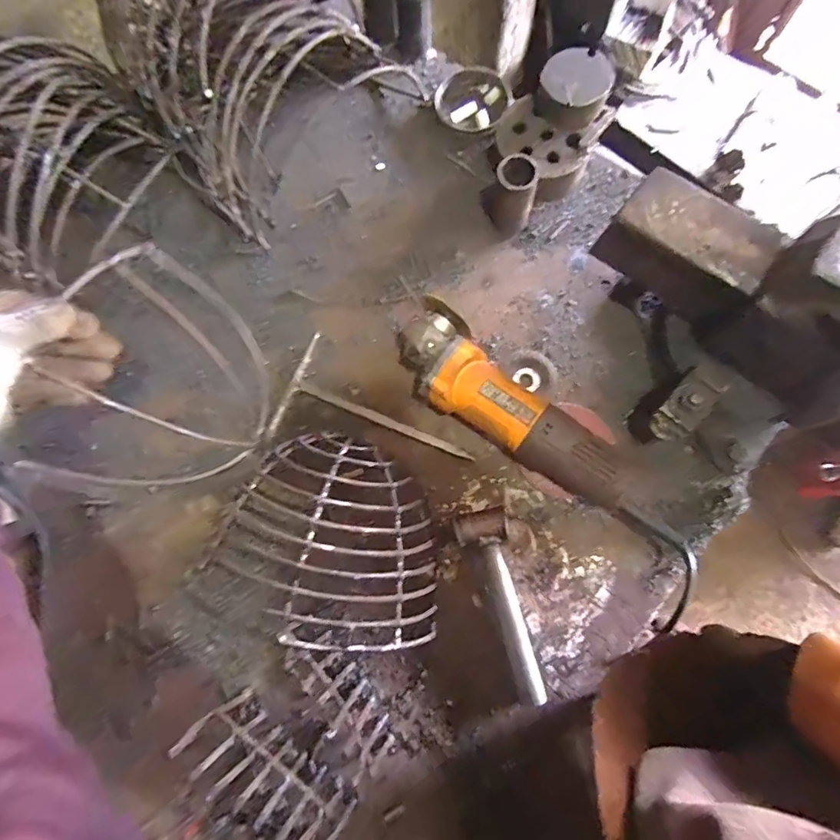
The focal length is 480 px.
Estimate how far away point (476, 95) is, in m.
0.584
